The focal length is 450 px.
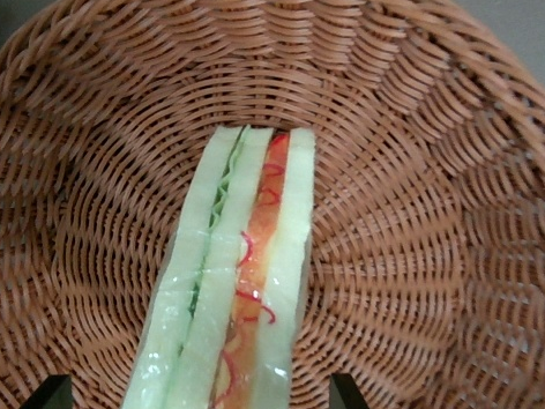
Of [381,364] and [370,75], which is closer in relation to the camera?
[370,75]

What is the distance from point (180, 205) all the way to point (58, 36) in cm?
9.7

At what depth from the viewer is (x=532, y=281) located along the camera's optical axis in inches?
7.80

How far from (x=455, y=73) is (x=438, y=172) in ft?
0.166

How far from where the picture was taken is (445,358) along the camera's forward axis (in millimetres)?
227

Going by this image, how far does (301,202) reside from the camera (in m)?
0.176

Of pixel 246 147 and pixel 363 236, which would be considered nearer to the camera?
pixel 246 147

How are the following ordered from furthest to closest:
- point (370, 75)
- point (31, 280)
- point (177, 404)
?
point (31, 280), point (370, 75), point (177, 404)

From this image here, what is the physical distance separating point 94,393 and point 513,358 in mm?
202

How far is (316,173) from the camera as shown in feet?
0.750

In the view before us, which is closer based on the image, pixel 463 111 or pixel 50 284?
pixel 463 111

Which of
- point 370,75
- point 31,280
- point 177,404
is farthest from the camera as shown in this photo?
point 31,280

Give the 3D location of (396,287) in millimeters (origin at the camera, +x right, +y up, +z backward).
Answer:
(64, -43, -233)

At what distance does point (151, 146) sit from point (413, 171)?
132 millimetres

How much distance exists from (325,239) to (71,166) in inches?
5.38

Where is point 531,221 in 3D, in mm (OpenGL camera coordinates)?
(111, -7, -193)

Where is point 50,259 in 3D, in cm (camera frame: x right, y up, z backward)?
(-11.8, -2.9, -23.4)

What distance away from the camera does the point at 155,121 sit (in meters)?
0.227

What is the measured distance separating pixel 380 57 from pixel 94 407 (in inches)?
8.58

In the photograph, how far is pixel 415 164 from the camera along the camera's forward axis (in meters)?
0.219

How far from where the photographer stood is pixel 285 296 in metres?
0.159

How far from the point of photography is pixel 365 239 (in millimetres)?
232

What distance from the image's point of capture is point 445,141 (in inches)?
8.17
